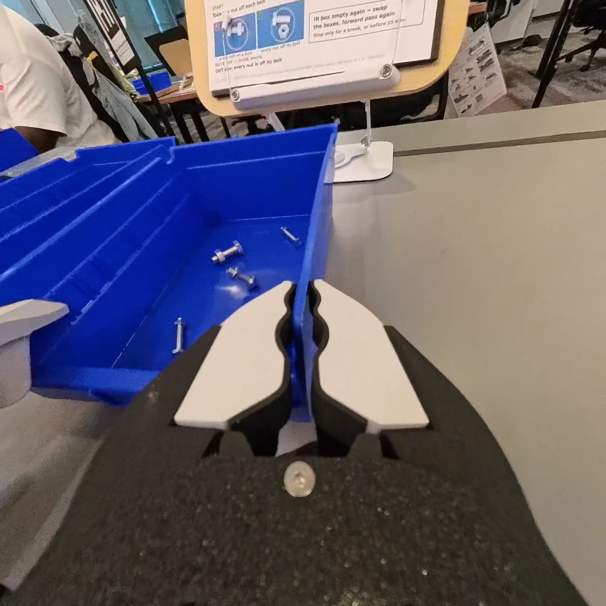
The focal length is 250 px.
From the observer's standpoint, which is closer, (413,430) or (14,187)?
(413,430)

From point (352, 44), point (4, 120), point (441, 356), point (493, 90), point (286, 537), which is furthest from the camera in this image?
point (493, 90)

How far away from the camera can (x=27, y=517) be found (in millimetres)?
163

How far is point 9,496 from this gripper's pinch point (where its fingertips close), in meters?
0.246

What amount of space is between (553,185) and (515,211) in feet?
0.255

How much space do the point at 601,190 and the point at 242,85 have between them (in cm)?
45.2

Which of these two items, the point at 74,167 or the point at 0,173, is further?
the point at 0,173

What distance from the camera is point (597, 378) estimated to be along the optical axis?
0.529 feet

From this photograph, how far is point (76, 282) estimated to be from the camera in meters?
0.206

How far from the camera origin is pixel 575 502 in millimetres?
126

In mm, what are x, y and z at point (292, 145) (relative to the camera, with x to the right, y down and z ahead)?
(-12, -182, 295)

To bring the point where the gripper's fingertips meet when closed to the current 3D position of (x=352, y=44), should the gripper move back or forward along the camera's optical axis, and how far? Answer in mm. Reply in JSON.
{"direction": "forward", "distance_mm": 152}

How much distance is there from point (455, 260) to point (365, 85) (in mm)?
230

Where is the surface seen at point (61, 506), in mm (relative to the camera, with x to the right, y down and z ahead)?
(-156, 131, 164)

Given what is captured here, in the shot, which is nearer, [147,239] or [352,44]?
[147,239]

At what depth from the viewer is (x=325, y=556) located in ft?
0.132

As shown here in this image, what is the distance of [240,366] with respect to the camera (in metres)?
0.078

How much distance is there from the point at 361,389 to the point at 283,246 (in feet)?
0.856

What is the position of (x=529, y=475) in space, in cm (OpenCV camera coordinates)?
(12.1, 9.2, 13.6)

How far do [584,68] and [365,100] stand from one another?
15.245ft

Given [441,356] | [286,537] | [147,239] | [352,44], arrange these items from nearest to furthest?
1. [286,537]
2. [441,356]
3. [147,239]
4. [352,44]

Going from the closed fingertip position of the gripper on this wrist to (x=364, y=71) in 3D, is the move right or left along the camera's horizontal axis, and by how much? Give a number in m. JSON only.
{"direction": "right", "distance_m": 0.070}

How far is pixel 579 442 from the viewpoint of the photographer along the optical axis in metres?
0.142

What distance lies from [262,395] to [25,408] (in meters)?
0.281

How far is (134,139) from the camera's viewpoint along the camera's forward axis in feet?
3.672

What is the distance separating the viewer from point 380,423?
2.49 inches

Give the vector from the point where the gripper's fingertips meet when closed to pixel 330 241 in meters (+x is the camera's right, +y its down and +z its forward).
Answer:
(0.034, -0.065, 0.166)
